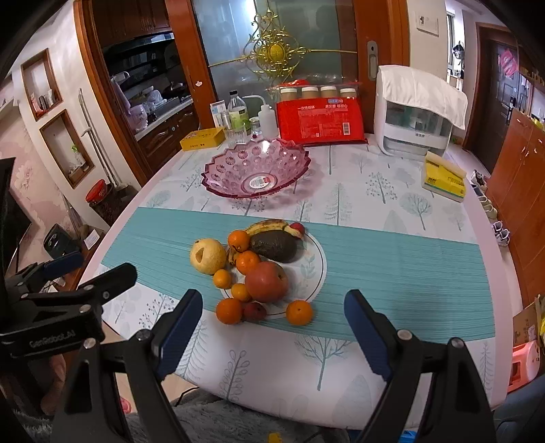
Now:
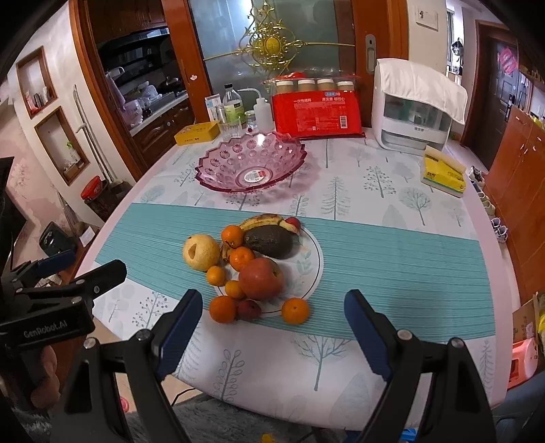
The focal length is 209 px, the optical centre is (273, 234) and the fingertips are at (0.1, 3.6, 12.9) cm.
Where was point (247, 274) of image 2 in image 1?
[253, 277]
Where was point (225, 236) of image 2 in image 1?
[232, 240]
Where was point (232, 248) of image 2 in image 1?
[239, 252]
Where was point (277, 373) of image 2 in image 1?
[281, 373]
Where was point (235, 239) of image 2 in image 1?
[241, 244]
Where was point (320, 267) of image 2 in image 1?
[323, 271]
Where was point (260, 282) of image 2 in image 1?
[266, 285]
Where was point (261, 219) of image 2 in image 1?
[266, 224]
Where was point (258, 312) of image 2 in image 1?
[263, 314]
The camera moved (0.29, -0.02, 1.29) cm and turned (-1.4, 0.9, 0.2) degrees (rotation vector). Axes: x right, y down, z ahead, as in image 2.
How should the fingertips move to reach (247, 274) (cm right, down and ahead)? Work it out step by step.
Same point in image 1: (253, 277)
Lens distortion: small
With the camera's turn undone = (253, 277) rotated by (1.4, -0.9, -0.2) degrees = (250, 272)
Parallax in x = 250 - 247 = 3 px, too small to triangulate
Depth ≈ 30.5 cm
Right of the camera = (x - centre x) × depth / focal length = (247 - 273) × 30.5 / 209 = -3.8 cm
Down from the camera = (y - centre y) × depth / focal length = (274 - 234) × 30.5 / 209 = 5.8 cm
From the fingertips = (right, down, depth) - fingertips = (-3.8, 5.8, 30.5) - (0.1, 3.6, 12.9) = (-3.9, 2.2, 17.6) cm
Between the fingers? no
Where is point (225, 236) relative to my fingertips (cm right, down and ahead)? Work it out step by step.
Same point in image 1: (232, 240)
Lens distortion: small
With the camera's turn undone = (232, 240) rotated by (1.4, -0.9, -0.2) degrees = (229, 235)
Parallax in x = 229 - 225 = 4 px, too small to triangulate
Depth ≈ 34.2 cm
Right of the camera = (x - centre x) × depth / focal length = (225 - 273) × 34.2 / 209 = -7.9 cm
Down from the camera = (y - centre y) × depth / focal length = (236 - 234) × 34.2 / 209 = 0.3 cm
From the fingertips = (right, down, depth) - fingertips = (-7.9, 0.3, 34.2) - (0.1, 3.6, 12.9) = (-8.0, -3.3, 21.3) cm
Between the fingers? no
